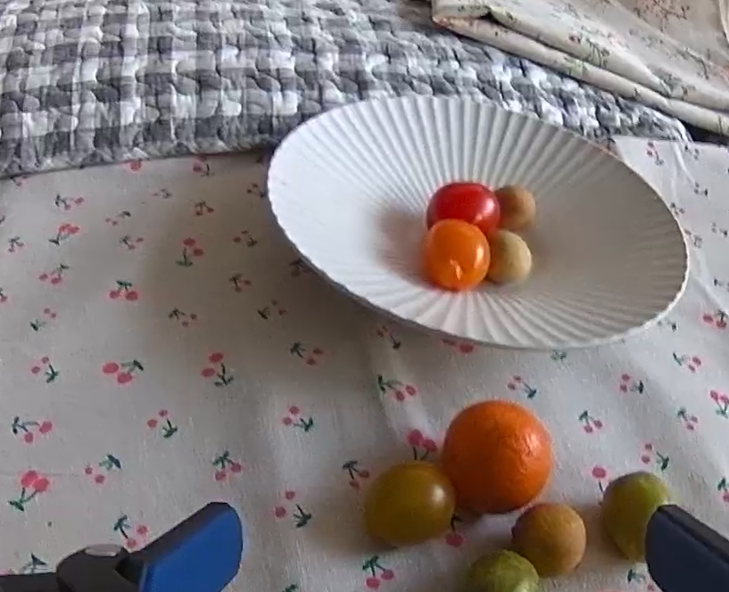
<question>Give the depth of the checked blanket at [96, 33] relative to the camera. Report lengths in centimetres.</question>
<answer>39.2</answer>
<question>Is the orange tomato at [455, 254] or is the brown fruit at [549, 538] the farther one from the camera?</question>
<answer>orange tomato</answer>
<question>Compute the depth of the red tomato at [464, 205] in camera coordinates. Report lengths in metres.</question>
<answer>0.334</answer>
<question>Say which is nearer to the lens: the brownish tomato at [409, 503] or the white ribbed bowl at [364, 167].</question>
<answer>brownish tomato</answer>
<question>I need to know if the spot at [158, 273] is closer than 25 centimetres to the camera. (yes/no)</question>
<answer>no</answer>
